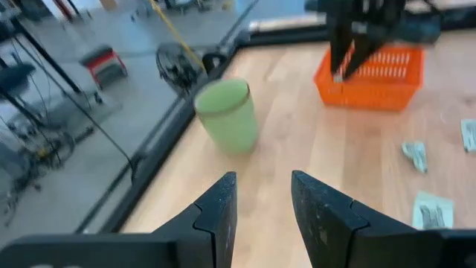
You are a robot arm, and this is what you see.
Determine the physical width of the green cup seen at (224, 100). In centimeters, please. ~7.6 centimeters
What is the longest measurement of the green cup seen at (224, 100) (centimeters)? ~11.7 centimeters
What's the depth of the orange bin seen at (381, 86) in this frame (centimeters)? ~34.8 centimeters
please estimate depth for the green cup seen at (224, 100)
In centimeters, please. ~38.5 centimeters
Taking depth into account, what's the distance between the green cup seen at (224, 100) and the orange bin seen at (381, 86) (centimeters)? ~23.4 centimeters
